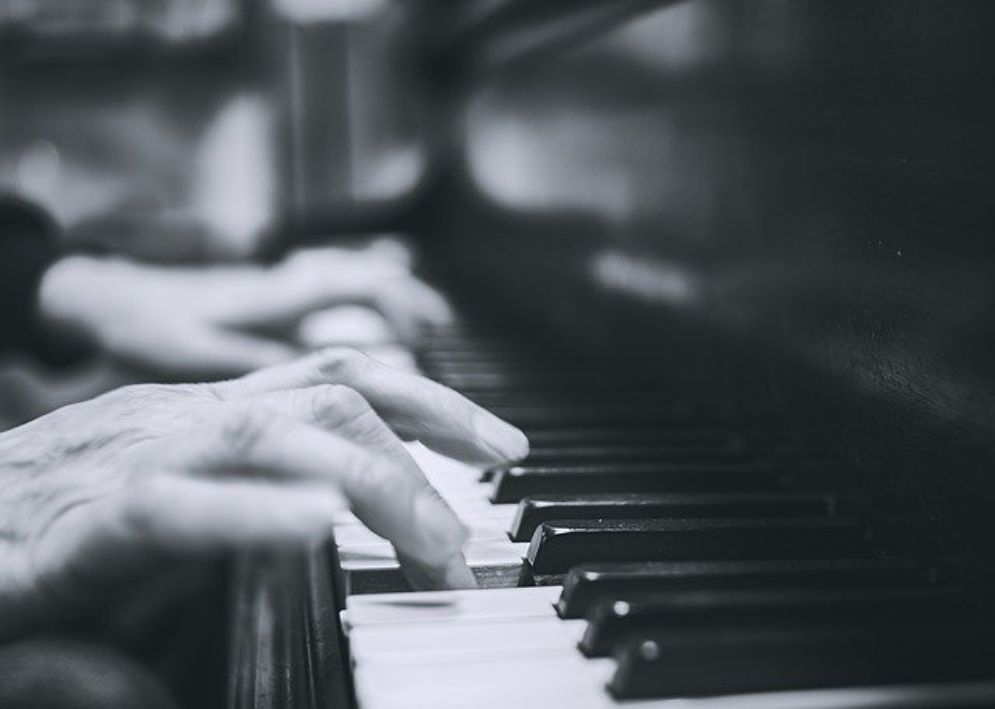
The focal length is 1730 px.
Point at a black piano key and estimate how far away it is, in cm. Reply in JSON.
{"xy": [768, 610], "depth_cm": 37.0}
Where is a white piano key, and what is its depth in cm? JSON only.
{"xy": [459, 641], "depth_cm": 37.5}
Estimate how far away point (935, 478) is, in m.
0.41
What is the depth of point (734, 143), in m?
0.53
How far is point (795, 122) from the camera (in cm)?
48.3
